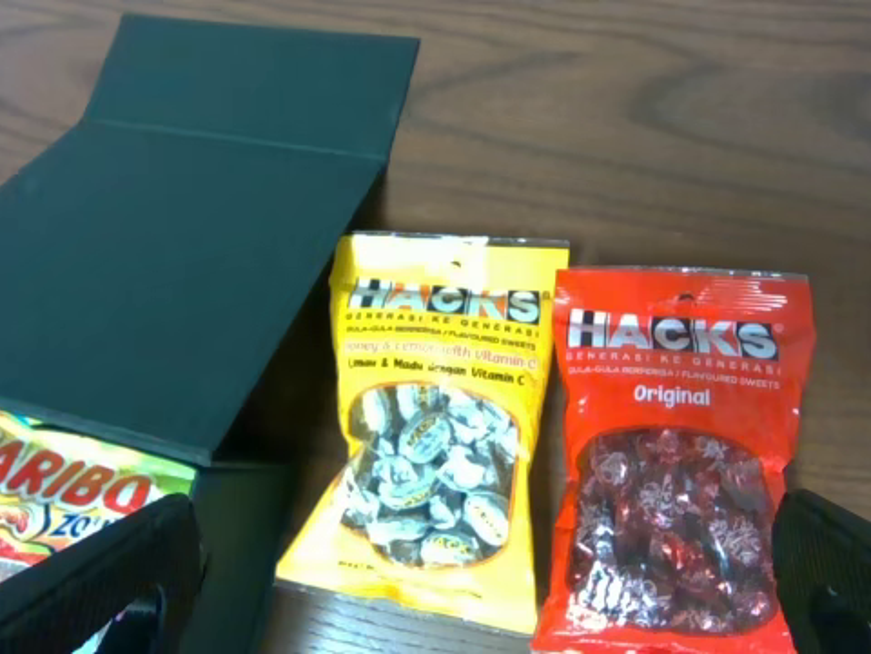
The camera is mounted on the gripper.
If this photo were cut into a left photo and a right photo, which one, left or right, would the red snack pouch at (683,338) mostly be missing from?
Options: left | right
left

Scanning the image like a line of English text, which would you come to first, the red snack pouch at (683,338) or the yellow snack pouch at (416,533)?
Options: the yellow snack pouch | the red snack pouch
the yellow snack pouch

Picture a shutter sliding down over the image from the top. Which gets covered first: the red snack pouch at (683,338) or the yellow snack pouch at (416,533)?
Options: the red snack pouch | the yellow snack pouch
the red snack pouch

